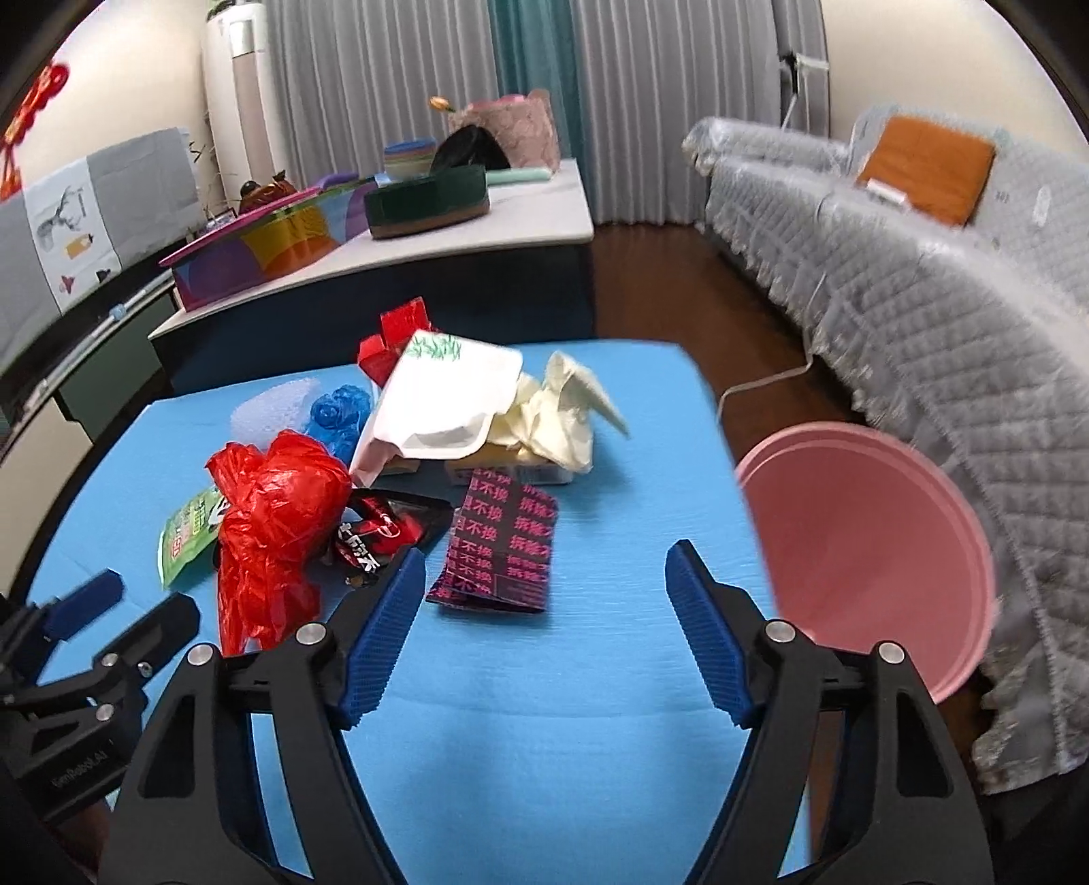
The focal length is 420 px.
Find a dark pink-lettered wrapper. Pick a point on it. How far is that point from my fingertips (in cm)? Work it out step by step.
Where the fingertips would meet: at (547, 562), depth ~ 12.9 cm
Dark pink-lettered wrapper: at (500, 545), depth ~ 20.2 cm
Forward = object depth - fingertip depth = 20.2 - 12.9 = 7.3 cm
Right of the fingertips ~ -2.3 cm
Down from the fingertips ~ 1.2 cm
Straight-line distance = sqrt(forward**2 + right**2 + down**2) = sqrt(7.3**2 + (-2.3)**2 + 1.2**2) = 7.7 cm
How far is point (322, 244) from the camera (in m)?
0.386
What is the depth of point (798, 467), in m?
0.315
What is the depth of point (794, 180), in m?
0.778
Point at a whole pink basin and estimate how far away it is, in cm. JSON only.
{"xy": [877, 545], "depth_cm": 30.8}
